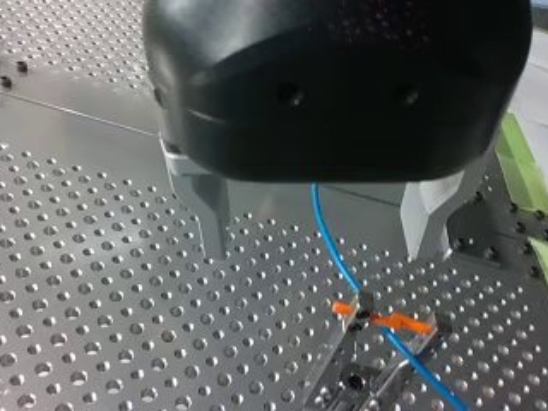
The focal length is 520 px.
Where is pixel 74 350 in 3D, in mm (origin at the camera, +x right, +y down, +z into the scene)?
(-117, 85, 304)

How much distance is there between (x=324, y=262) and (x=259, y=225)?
61 mm

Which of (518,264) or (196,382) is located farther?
(518,264)

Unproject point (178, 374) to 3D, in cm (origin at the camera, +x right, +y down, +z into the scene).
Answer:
(-5.7, 10.1, 30.9)

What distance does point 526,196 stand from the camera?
0.56 m

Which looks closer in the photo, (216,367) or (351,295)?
(216,367)

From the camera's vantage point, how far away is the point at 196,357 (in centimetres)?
32.0

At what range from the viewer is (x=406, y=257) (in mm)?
438

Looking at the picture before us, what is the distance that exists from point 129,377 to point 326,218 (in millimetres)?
216

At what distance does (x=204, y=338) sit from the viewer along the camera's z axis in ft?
1.08

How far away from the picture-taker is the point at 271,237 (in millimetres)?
415

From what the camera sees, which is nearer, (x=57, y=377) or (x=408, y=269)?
(x=57, y=377)

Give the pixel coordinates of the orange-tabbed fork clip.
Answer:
[401,322]

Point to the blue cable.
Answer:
(343, 271)

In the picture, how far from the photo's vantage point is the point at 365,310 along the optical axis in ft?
0.53

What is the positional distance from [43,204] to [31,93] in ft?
0.48

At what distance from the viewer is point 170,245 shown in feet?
1.25

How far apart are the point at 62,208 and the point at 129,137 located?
10.4 centimetres

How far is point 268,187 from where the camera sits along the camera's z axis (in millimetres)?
460
